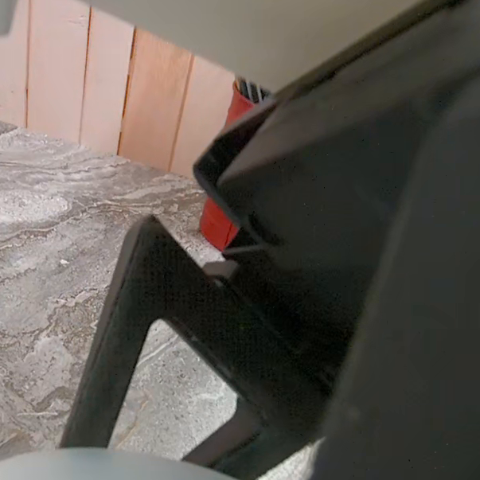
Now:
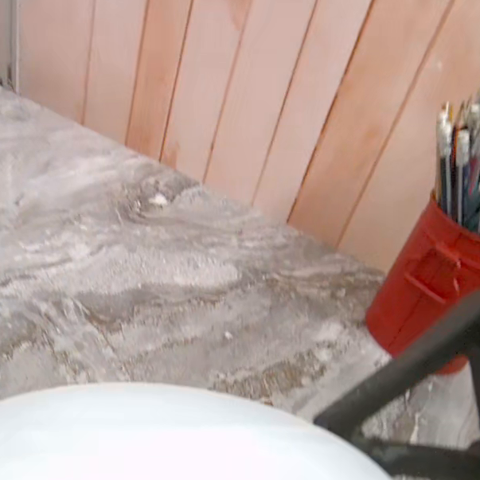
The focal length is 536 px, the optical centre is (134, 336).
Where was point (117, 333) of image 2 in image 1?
out of view
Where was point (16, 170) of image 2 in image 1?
out of view
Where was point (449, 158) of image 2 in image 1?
hidden
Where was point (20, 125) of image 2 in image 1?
out of view
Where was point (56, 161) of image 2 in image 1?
out of view
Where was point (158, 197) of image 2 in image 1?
out of view
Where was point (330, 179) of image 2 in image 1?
[149, 107]
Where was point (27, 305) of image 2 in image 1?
out of view
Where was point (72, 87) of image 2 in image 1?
out of view
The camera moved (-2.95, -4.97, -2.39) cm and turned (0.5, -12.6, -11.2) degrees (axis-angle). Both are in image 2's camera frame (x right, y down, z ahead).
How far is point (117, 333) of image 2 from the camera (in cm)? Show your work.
Match in image 1: out of view, so can't triangulate
Estimated depth ≈ 42.0 cm
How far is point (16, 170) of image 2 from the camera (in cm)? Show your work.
Match in image 1: out of view, so can't triangulate
Estimated depth ≈ 56.2 cm
